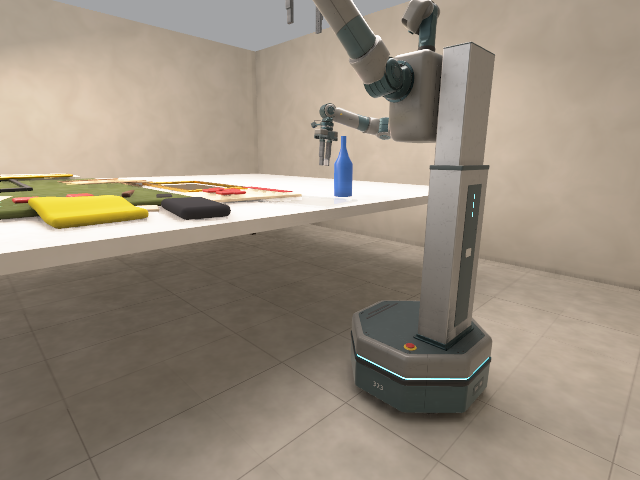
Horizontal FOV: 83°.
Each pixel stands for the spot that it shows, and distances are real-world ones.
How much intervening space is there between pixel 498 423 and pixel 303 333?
39.99 inches

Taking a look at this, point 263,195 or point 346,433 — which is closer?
point 346,433

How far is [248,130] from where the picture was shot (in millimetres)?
5604

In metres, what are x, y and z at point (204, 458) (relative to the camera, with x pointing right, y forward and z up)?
(-0.375, 1.165, -0.710)

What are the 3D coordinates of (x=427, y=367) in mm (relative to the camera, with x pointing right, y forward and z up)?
(387, 1292, -460)

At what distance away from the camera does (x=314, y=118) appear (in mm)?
4802

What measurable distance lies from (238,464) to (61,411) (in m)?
0.764

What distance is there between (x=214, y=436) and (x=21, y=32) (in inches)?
175.66

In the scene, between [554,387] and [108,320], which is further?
[108,320]

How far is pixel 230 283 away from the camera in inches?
108.48

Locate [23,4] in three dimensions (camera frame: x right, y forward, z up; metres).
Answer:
(-2.946, 3.562, 2.340)

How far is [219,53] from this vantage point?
506.5 centimetres

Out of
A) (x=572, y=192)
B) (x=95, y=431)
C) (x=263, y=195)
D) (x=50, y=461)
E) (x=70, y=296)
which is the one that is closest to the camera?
(x=50, y=461)

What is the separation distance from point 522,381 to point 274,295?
155.7 cm

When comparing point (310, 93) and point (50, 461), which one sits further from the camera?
point (310, 93)

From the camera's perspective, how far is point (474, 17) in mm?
3225

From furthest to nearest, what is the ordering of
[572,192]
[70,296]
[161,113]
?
[161,113], [572,192], [70,296]

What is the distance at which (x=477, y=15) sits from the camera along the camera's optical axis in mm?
3205

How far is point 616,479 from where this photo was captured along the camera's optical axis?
110.6 centimetres

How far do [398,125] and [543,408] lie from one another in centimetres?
124.3

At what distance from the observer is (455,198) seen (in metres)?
1.229

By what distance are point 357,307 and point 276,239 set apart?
2071 mm

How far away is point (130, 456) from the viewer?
1169 millimetres
